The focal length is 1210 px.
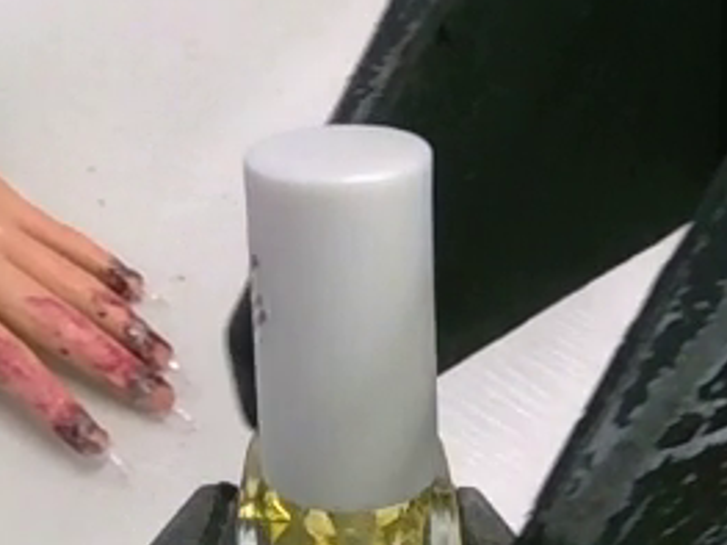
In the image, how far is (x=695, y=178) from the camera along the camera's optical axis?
0.480 feet

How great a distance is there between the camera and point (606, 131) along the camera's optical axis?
0.441 feet

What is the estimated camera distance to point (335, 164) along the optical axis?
0.099 meters

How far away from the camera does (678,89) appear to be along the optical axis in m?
0.139

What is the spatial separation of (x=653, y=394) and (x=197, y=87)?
1.512 feet

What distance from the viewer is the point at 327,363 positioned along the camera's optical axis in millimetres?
102

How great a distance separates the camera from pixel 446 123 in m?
0.121

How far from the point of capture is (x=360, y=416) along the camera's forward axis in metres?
0.104

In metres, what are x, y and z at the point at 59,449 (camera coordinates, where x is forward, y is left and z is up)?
(0.431, 0.110, -0.064)

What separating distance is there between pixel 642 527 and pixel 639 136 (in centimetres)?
5.9

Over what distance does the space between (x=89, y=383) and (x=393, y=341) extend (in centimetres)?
36.0

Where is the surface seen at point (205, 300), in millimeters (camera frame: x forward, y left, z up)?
(475, 62, -12)

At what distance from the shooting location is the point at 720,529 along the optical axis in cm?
9.7

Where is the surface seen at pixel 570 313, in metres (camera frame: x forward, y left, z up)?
(0.503, -0.087, -0.018)

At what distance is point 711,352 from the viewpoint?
88 mm
